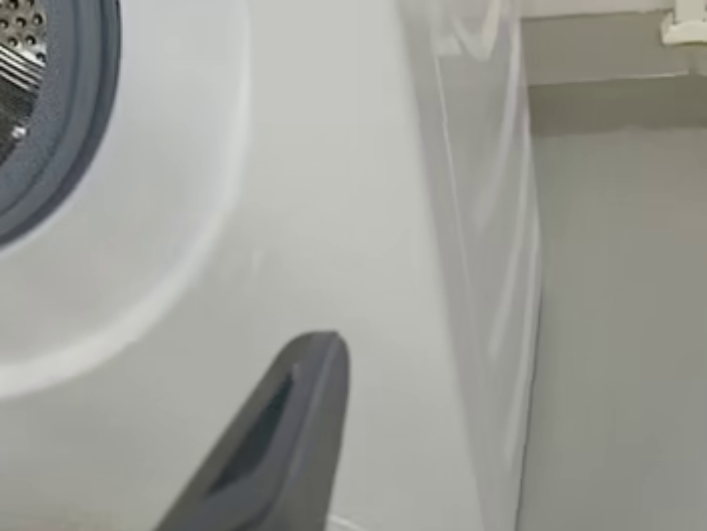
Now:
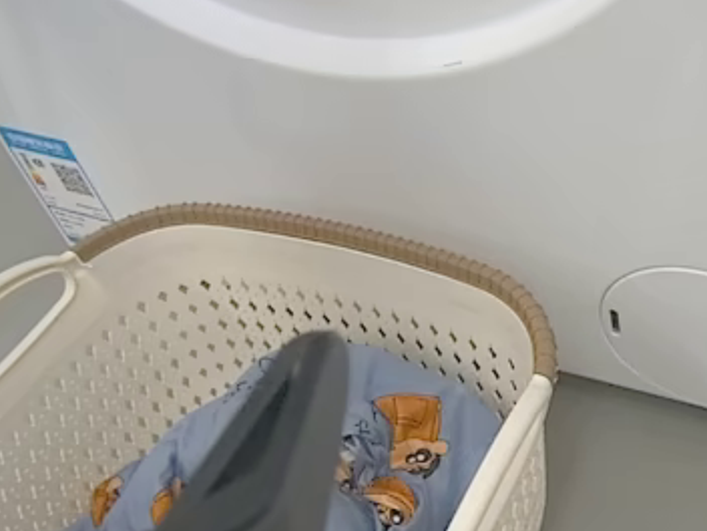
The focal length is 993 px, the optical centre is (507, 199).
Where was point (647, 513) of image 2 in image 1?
out of view
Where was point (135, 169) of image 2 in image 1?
out of view
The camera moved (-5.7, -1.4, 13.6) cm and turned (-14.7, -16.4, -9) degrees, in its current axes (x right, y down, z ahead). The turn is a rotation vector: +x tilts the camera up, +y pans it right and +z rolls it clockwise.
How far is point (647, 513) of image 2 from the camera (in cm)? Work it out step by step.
In image 1: out of view, so can't triangulate
Depth ≈ 50.3 cm
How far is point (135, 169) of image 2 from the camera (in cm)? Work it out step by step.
In image 1: out of view, so can't triangulate
Depth ≈ 59.1 cm
